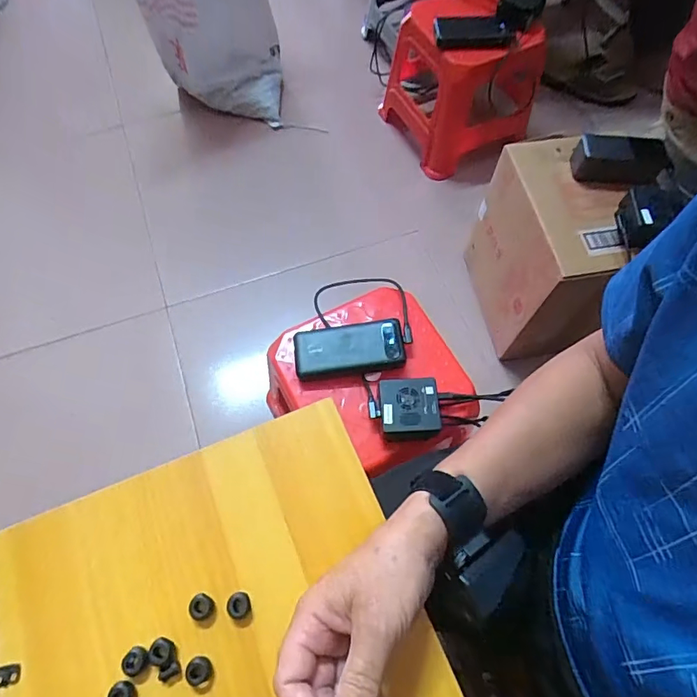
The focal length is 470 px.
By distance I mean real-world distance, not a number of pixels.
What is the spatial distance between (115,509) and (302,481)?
0.496ft

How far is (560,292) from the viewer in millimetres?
707

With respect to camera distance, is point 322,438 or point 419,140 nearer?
point 322,438

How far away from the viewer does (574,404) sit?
1.210 ft

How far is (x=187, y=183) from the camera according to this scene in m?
1.180

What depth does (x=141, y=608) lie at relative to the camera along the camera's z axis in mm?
353

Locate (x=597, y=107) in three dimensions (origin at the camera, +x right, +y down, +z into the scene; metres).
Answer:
(0.514, -0.497, 0.978)

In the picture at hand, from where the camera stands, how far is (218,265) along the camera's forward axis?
1433mm

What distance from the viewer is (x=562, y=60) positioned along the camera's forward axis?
1177 millimetres

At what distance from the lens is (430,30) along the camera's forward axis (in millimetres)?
904

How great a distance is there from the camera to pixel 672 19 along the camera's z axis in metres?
1.157

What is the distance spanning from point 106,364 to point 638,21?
58.21 inches

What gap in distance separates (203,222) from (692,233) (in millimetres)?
1235

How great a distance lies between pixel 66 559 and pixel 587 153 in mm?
790

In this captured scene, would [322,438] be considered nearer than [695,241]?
No

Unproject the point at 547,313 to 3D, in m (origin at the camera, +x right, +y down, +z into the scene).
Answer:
(0.329, -0.057, 0.783)

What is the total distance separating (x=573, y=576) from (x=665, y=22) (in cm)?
140.5

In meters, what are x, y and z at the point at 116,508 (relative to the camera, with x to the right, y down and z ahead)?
(-0.187, 0.129, 0.382)

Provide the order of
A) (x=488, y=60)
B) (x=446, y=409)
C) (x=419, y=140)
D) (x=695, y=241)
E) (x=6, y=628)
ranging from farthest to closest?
(x=419, y=140)
(x=488, y=60)
(x=446, y=409)
(x=6, y=628)
(x=695, y=241)

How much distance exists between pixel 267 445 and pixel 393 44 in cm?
115.8

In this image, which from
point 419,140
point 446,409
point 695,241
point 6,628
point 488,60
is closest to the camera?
point 695,241

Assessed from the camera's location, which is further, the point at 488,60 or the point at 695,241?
the point at 488,60

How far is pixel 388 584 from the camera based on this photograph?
294mm
